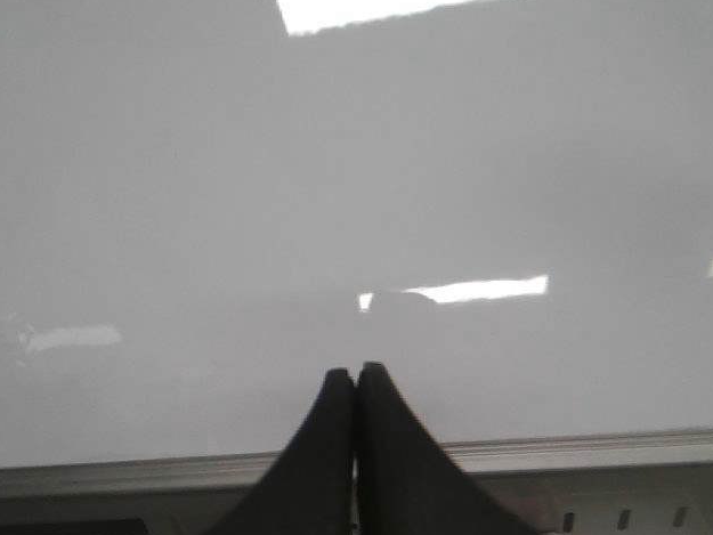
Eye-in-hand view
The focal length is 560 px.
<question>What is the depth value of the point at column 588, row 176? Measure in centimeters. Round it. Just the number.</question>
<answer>32</answer>
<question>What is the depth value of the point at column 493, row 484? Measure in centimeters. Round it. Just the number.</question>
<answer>34</answer>
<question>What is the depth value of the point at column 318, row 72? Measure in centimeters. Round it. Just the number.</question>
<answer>34</answer>
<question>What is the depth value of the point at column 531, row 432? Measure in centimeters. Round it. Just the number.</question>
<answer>33</answer>
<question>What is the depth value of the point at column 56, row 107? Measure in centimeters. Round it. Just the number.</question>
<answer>35</answer>
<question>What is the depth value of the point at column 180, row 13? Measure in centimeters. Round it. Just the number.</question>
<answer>35</answer>
